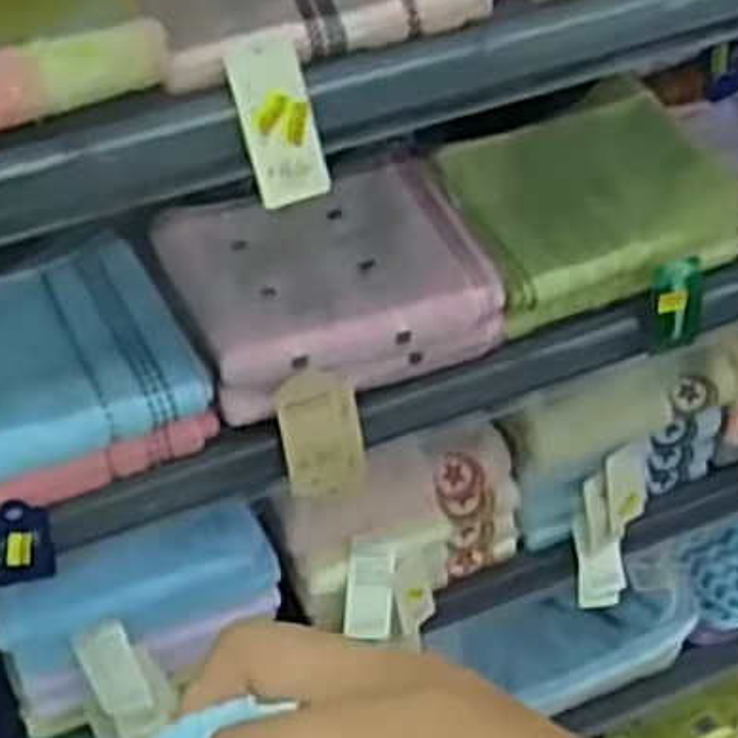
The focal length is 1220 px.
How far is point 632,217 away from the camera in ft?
2.669

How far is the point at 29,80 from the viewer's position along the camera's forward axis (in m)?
0.574

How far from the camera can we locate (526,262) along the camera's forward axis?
80.1 centimetres

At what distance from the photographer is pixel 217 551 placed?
0.848 meters

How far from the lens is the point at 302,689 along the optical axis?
29.1 cm

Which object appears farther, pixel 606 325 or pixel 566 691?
pixel 566 691

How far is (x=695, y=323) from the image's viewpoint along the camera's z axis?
0.847m

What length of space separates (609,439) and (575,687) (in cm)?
39.7

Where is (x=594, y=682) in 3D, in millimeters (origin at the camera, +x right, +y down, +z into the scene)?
(232, 322, 1229)

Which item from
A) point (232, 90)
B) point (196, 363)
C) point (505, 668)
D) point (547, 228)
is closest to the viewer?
point (232, 90)

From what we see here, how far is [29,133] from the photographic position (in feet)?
1.924

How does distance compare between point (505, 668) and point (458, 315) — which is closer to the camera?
point (458, 315)

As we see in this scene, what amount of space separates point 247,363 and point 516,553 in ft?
1.189

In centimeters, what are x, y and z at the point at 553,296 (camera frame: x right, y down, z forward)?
(12.1, -4.7, 80.6)

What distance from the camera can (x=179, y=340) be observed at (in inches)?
29.78

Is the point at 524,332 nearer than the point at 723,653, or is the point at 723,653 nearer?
the point at 524,332

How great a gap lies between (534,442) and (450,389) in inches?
5.05

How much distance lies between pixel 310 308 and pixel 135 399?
4.79 inches

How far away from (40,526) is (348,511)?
0.767 feet

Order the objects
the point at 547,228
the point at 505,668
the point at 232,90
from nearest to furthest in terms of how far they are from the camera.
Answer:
the point at 232,90
the point at 547,228
the point at 505,668

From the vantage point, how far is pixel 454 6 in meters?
0.634

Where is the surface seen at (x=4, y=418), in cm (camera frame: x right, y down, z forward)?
(-20.9, 2.9, 70.9)

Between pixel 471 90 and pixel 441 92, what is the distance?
0.018 m
